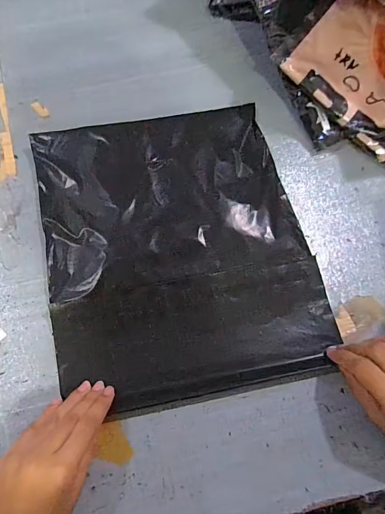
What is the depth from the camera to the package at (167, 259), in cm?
37.4
